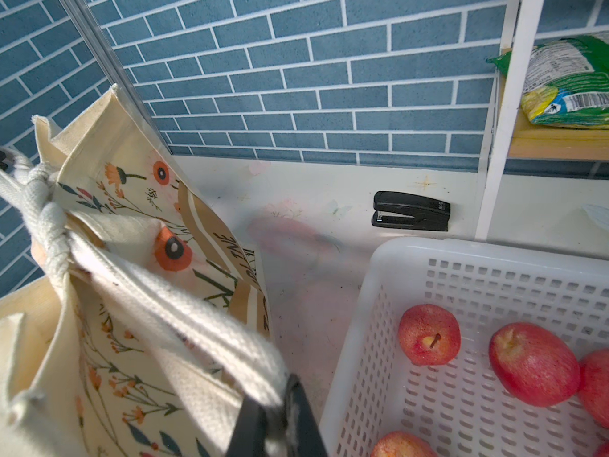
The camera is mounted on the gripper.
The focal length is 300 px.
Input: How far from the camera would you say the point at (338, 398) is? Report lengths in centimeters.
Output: 23.5 centimeters, roughly.
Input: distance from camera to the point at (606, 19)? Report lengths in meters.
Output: Maybe 0.364 meters.
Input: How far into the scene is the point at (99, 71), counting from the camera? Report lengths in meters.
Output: It's roughly 0.662 meters from the lens.
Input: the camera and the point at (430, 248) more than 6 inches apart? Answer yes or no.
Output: Yes.
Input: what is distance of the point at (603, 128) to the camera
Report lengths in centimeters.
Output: Roughly 27.0 centimeters from the viewpoint.
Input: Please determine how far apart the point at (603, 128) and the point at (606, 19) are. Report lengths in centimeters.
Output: approx 18.8 centimeters
